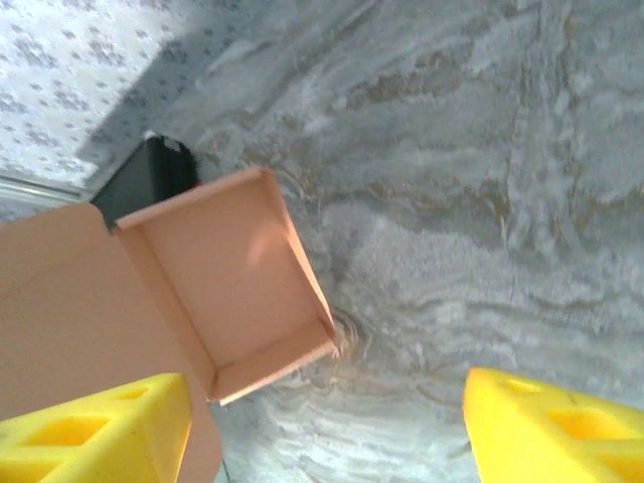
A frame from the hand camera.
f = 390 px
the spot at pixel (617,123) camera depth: 9 inches
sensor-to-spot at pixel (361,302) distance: 13 inches
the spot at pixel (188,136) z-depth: 22 inches
